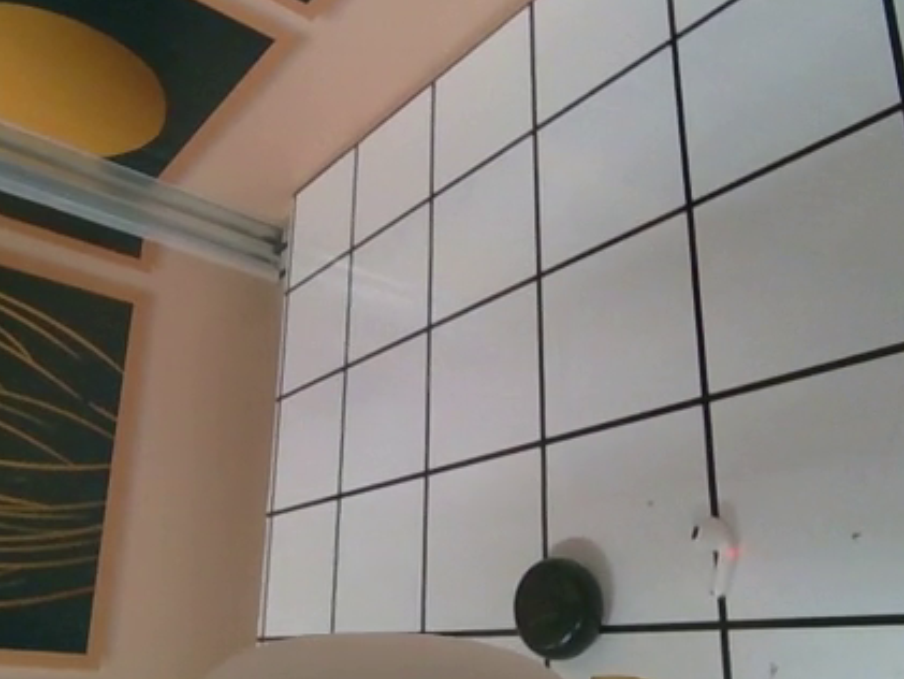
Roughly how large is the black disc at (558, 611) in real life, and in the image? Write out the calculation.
True size ≈ 4.7 cm
Endpoints: (558, 559), (558, 658)
Size in the image = 658 - 559 = 99 px
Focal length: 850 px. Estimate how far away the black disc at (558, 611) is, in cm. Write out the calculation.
Depth = focal length * true size / size in the image = 850 * 4.7 / 99 = 40.4 cm
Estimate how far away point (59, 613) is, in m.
0.67
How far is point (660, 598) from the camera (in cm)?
38.3
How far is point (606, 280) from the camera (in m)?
0.45
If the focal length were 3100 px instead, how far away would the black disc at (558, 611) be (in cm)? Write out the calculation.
Depth = focal length * true size / size in the image = 3100 * 4.7 / 99 = 147.2 cm
